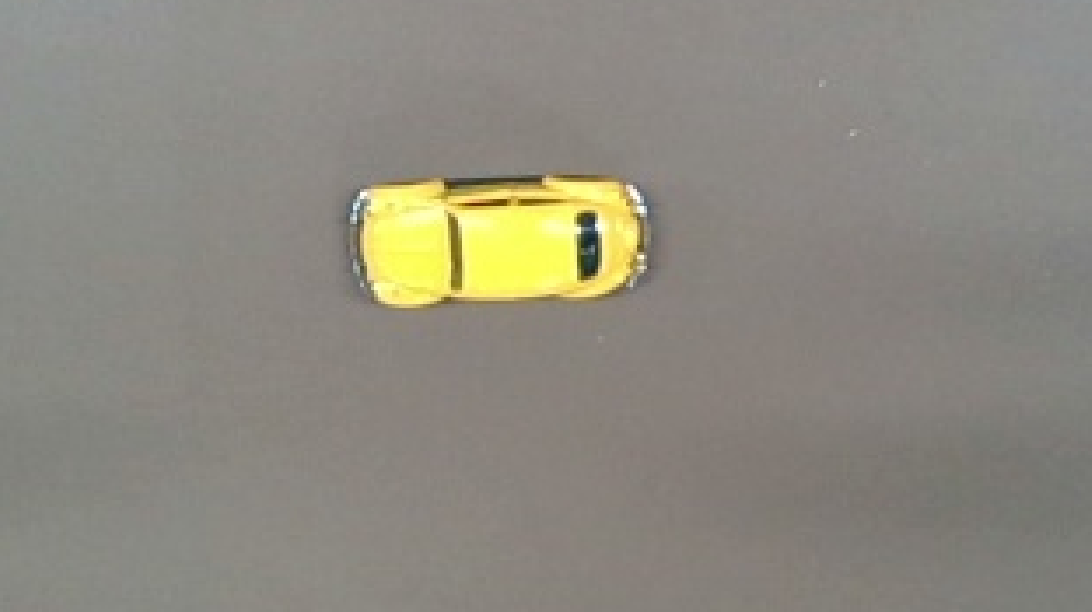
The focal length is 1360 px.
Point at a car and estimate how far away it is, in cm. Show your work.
Pixel: (505, 246)
Edges: (352, 249), (649, 234)
Size in pixels = √((649 − 352)² + (249 − 234)²) = 297 px
Real size ≈ 11.3 cm
Distance = focal length × real size / size in pixels = 1360 × 11.3 / 297 = 51.7 cm
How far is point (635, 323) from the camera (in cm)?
54.1
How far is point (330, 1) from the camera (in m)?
0.514
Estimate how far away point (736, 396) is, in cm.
54.7
